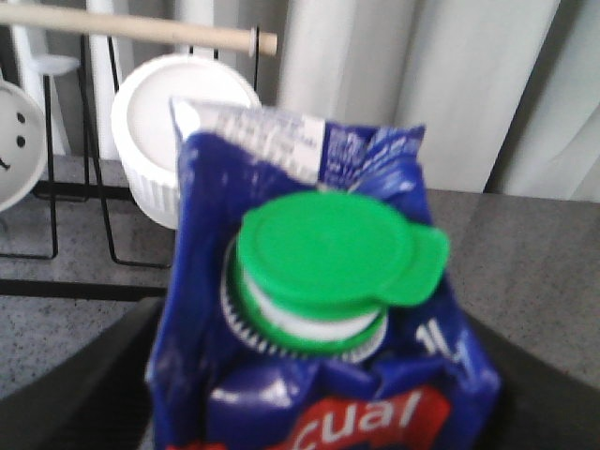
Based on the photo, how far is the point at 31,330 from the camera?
287mm

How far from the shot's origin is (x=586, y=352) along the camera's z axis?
329 mm

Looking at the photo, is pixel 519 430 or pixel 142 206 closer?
pixel 519 430

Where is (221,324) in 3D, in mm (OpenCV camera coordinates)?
(-12, 19, 72)

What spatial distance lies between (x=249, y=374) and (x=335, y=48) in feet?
1.31

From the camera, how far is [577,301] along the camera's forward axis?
0.38 metres

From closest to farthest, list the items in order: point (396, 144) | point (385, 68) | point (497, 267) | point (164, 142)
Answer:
point (396, 144) → point (164, 142) → point (497, 267) → point (385, 68)

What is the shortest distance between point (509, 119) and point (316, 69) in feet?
0.67

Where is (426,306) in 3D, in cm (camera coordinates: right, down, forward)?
(2.1, 1.7, 7.6)

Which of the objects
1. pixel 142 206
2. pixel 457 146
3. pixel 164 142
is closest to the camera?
pixel 164 142

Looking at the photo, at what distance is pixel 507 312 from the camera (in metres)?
0.36

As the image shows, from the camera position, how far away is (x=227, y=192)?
0.273 ft

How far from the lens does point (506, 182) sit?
1.694ft

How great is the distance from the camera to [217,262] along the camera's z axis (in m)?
0.08

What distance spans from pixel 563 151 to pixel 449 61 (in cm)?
16.7

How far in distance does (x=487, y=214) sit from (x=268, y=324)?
459 mm

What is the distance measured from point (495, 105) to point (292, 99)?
205mm

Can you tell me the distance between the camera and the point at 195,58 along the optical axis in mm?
235

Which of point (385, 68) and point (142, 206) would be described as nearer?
point (142, 206)

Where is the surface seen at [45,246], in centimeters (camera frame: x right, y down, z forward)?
(-18.8, 3.1, 34.1)

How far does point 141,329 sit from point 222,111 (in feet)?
0.15

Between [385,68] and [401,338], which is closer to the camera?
[401,338]

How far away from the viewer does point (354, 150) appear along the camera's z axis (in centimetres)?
10.2
